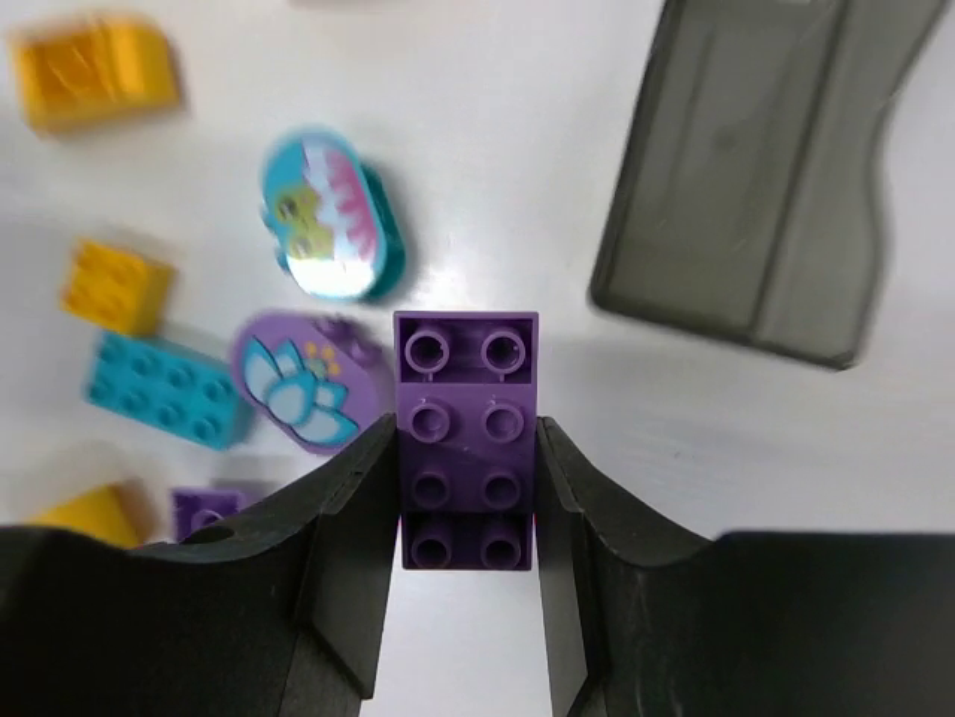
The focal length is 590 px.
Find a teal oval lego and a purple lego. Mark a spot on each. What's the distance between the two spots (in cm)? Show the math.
Teal oval lego: pixel (326, 212), depth: about 21.2 cm
Purple lego: pixel (466, 365), depth: about 13.8 cm
Gap across the image: about 7.6 cm
Depth gap = 21.2 - 13.8 = 7.4 cm
Total distance = sqrt(gap across the image^2 + depth gap^2) = sqrt(7.6^2 + 7.4^2) = 10.6 cm
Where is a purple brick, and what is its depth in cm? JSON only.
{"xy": [197, 507], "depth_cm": 23.5}
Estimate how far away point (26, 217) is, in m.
0.255
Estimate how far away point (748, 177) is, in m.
0.227
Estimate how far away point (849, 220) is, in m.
0.226
